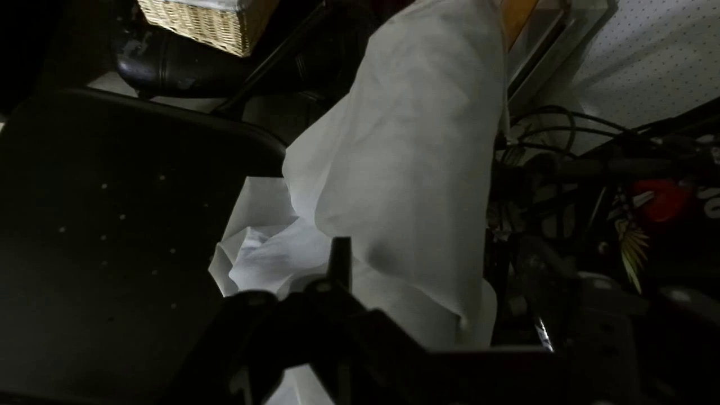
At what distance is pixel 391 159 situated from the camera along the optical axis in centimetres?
18.9

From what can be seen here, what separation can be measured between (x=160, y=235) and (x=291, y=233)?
0.713 feet

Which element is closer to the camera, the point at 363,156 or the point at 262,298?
the point at 262,298

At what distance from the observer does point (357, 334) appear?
0.092m

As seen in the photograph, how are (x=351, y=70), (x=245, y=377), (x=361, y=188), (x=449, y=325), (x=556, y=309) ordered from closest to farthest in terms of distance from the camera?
1. (x=245, y=377)
2. (x=556, y=309)
3. (x=449, y=325)
4. (x=361, y=188)
5. (x=351, y=70)

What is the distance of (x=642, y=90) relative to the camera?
42.76 inches

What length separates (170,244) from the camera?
1.694ft

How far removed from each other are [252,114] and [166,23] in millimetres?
523

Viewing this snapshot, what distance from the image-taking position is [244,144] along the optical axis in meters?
0.563

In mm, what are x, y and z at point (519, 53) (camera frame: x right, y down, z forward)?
(464, -450, 1223)

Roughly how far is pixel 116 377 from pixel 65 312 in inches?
3.82

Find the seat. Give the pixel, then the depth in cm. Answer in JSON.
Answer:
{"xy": [100, 237], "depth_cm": 50.9}

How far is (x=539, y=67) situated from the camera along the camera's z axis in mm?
1301

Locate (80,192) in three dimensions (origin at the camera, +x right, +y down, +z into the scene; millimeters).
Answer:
(-357, -16, 522)

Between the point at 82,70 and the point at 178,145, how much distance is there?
1.218 m

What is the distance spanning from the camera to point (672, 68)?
1.007 m

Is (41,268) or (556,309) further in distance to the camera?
(41,268)

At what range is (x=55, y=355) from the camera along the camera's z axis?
45.9cm

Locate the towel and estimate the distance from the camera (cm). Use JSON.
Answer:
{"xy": [421, 141], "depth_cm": 18.5}
